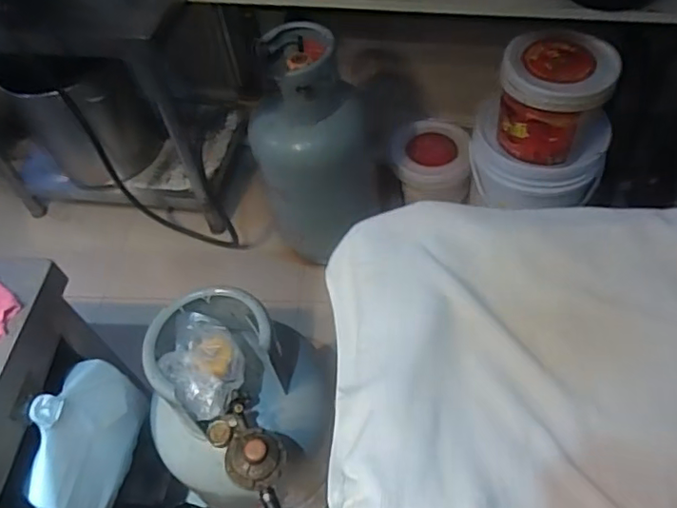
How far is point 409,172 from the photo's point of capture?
163.3cm

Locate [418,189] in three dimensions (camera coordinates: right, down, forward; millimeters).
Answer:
(235, -188, 1645)

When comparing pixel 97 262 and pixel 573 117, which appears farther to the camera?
pixel 97 262

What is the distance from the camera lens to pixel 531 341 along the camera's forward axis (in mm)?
540

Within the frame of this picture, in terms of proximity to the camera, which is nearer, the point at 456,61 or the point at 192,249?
the point at 456,61

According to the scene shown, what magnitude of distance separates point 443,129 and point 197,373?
3.715 ft

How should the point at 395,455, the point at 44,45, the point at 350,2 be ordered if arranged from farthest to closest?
the point at 350,2 > the point at 44,45 > the point at 395,455

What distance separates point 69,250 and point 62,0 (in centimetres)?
85.6

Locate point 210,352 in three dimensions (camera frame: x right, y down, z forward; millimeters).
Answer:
(-185, 142, 813)

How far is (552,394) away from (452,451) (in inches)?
4.32

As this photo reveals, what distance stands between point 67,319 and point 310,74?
2.369ft

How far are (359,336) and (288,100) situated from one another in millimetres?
838

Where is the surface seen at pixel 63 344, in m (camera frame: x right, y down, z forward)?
(-0.410, 0.135, 0.839)

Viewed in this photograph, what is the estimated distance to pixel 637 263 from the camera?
58.1 centimetres

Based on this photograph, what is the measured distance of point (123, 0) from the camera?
1.439m

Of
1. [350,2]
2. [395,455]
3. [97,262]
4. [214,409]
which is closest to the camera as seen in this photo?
[395,455]

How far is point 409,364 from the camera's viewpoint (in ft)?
1.678

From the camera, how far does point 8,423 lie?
70.7cm

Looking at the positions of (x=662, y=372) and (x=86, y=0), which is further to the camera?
(x=86, y=0)

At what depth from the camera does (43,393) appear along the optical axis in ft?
2.554

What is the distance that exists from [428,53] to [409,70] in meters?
0.088

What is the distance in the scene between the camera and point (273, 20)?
139.6cm

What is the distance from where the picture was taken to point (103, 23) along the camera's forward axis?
4.721 ft
